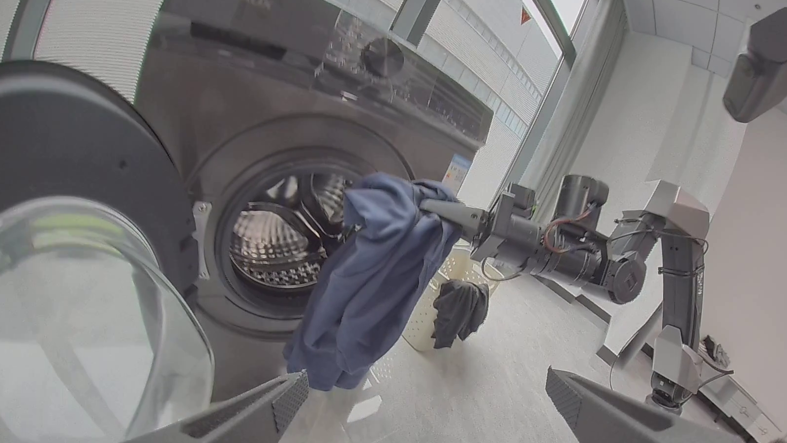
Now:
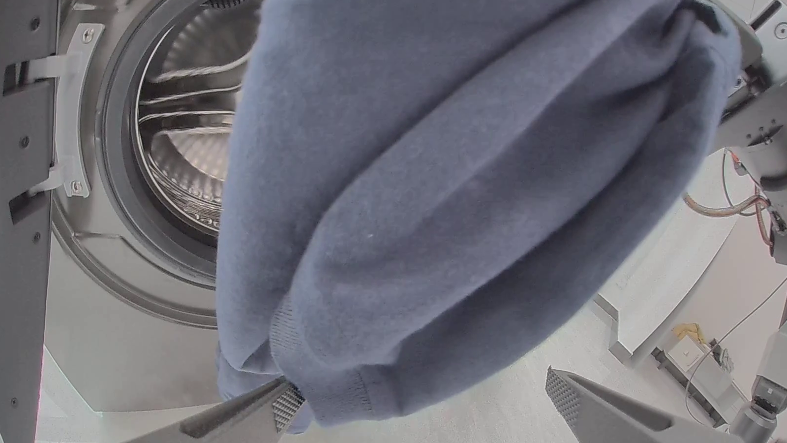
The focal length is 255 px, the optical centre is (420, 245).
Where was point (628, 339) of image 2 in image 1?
[613, 342]
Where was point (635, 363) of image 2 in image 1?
[624, 364]
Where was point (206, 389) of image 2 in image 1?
[259, 383]
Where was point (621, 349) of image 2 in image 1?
[608, 352]
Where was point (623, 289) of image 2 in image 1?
hidden
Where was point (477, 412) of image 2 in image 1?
[456, 404]
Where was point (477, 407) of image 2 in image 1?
[457, 400]
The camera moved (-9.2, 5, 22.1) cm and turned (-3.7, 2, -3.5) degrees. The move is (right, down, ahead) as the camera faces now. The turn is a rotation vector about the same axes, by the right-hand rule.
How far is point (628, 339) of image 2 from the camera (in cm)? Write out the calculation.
Same point in image 1: (613, 342)
Lens distortion: too large to triangulate
Depth by eye ≈ 121.8 cm
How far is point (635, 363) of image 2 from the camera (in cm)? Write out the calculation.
Same point in image 1: (624, 364)
Lens distortion: too large to triangulate
Depth by eye ≈ 121.5 cm
